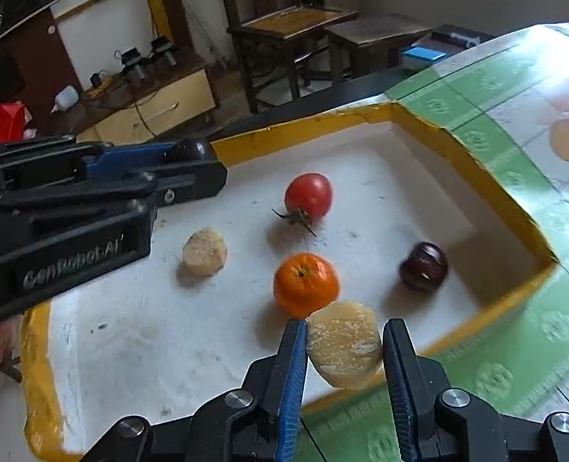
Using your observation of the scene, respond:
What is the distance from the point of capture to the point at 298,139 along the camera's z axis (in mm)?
269

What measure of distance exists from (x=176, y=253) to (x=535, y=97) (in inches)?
13.37

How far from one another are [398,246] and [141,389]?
0.181 m

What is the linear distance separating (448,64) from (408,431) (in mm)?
347

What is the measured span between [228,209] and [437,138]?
158 millimetres

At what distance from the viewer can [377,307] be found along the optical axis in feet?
0.645

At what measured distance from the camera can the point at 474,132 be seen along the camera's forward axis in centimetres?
26.7

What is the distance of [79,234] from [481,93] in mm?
333

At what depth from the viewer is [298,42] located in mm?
1266

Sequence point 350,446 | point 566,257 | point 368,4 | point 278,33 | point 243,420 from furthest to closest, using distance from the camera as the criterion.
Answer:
point 368,4 → point 278,33 → point 566,257 → point 350,446 → point 243,420

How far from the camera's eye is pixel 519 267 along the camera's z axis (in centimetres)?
18.1

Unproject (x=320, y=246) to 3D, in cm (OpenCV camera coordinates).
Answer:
(2.3, 1.0, 23.0)

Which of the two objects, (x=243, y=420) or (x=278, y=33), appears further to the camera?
(x=278, y=33)

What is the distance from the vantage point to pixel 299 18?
1.352m

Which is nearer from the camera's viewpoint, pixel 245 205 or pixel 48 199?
pixel 48 199

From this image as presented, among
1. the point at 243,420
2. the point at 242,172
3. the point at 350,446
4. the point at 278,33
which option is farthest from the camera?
the point at 278,33

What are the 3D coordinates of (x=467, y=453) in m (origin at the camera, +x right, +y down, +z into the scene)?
(0.035, 0.045, 0.055)

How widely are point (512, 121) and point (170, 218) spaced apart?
298mm

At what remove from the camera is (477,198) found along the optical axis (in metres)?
0.205

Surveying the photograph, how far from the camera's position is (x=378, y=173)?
0.262 metres

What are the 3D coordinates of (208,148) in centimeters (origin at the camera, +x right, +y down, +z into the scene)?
(-3.9, -4.1, 17.6)

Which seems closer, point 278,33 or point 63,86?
point 278,33

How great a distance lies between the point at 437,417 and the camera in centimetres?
7.0
